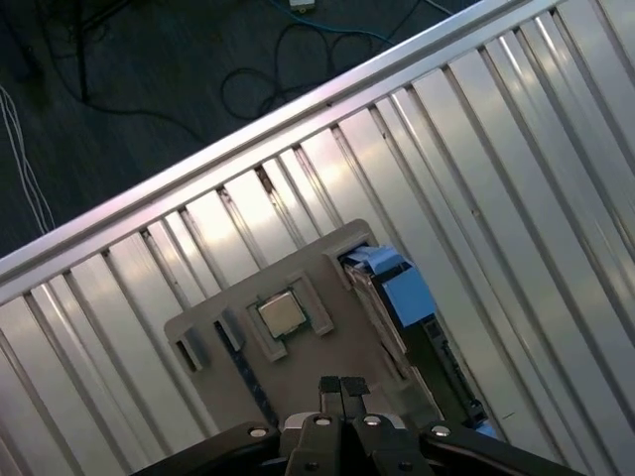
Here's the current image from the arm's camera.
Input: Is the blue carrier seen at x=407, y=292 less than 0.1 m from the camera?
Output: No
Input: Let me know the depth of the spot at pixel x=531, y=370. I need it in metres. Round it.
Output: 0.37
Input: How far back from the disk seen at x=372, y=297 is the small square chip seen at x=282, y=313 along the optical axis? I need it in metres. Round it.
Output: 0.11
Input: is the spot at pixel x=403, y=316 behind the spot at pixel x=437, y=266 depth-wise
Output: No
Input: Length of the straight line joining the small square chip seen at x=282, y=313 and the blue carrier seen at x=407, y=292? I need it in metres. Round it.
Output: 0.16
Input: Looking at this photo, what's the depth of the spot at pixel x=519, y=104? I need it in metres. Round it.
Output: 0.37
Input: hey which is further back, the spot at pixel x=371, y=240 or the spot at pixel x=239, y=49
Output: spot at pixel x=239, y=49
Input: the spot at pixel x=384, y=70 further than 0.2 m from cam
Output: Yes
